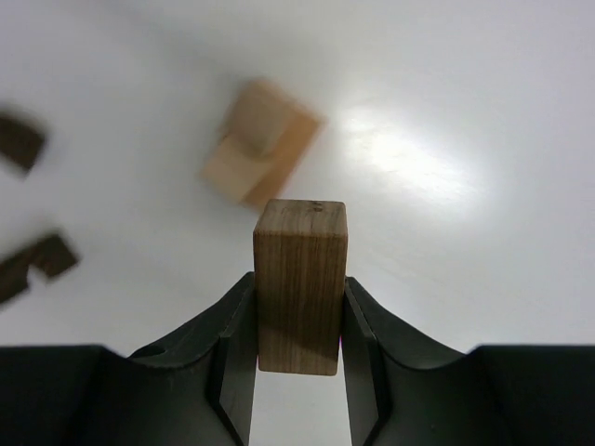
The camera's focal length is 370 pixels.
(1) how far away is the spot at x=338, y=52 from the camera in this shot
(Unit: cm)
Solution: about 23.3 centimeters
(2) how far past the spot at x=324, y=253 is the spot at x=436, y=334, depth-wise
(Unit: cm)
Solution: about 18.3 centimeters
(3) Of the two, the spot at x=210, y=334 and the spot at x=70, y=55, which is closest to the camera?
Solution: the spot at x=210, y=334
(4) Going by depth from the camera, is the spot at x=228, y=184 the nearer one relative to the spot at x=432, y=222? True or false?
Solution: true
